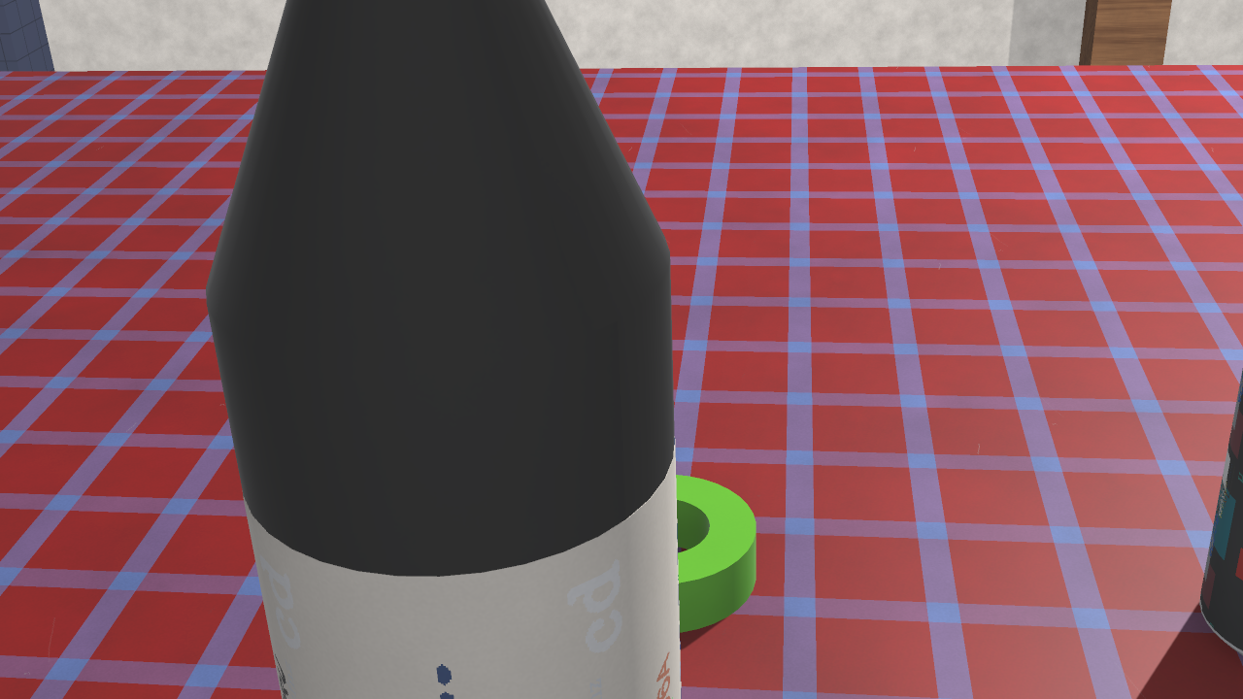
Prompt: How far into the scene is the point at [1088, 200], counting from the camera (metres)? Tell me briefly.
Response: Estimated at 0.737 m.

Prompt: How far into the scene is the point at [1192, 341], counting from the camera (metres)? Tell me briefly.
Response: 0.594 m, roughly.

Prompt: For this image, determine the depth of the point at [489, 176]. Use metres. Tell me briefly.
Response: Looks like 0.200 m.

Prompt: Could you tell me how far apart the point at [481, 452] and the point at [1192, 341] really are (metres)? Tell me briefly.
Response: I'd say 0.467 m.

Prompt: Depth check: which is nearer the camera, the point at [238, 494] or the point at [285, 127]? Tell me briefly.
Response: The point at [285, 127], I think.

